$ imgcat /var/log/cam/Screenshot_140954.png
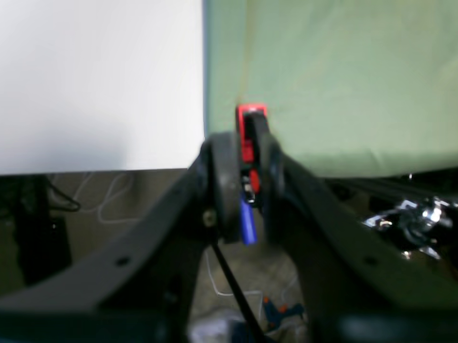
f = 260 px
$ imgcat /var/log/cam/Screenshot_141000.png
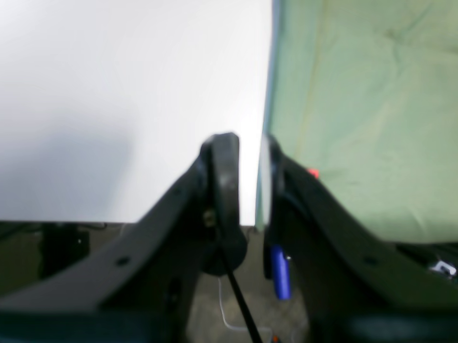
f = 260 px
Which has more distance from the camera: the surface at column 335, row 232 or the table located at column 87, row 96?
The table located at column 87, row 96
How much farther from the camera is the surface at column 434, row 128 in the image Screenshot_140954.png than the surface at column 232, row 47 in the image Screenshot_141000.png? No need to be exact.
9 cm
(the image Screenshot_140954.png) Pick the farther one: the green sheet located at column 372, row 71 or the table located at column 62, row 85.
The green sheet
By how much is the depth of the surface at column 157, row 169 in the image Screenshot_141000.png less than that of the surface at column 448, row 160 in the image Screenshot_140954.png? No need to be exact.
10 cm
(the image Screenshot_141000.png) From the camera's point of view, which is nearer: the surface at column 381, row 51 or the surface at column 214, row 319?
The surface at column 381, row 51
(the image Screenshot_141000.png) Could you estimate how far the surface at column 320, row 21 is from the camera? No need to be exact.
Around 24 cm
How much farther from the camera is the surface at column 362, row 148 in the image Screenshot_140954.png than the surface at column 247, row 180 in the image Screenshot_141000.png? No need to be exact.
4 cm
